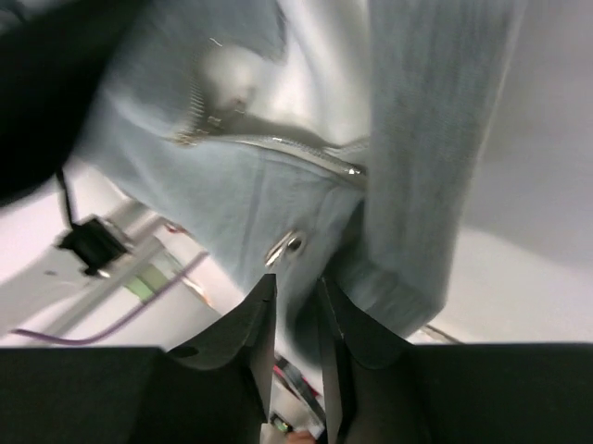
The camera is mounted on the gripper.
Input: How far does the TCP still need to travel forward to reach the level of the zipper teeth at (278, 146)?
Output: 7.6 centimeters
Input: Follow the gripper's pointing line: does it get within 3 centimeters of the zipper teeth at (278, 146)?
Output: yep
